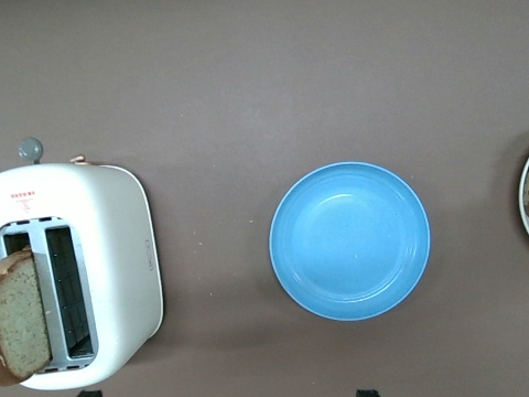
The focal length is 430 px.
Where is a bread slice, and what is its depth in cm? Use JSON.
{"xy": [6, 309], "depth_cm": 35.6}
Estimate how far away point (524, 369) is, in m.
0.564
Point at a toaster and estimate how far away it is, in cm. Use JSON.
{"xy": [79, 211], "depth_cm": 39.9}
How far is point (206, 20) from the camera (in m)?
0.526
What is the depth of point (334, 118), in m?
0.535
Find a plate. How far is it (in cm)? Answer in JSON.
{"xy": [351, 233], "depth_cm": 54.5}
